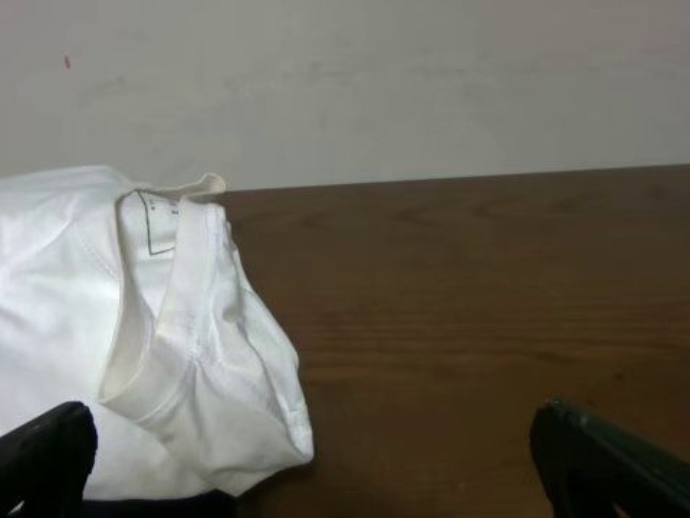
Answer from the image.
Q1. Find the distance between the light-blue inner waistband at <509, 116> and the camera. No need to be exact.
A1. no light-blue inner waistband in this image

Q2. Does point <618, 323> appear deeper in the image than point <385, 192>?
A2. no

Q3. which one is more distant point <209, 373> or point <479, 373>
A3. point <479, 373>

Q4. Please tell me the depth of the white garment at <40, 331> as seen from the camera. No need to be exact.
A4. 19 centimeters

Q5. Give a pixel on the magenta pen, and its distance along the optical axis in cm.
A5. not in the image

